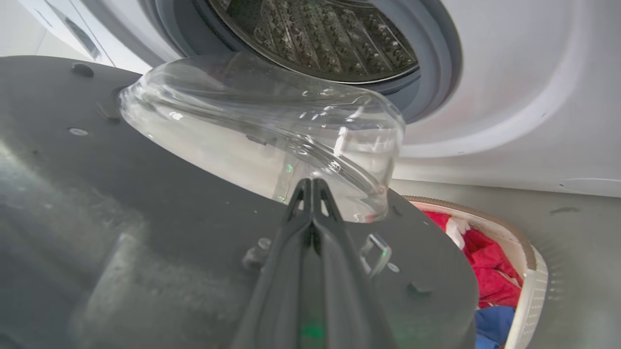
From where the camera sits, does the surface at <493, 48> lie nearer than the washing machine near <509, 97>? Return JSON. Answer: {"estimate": true}
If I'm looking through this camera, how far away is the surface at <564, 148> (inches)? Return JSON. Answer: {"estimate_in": 9.4}
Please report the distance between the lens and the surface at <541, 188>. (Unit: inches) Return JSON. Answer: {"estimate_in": 15.3}
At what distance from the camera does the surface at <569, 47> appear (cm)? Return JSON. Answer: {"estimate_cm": 14.1}
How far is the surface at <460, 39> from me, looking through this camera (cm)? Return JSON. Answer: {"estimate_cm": 17.4}
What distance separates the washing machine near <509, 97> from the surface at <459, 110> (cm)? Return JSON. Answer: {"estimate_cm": 5.2}
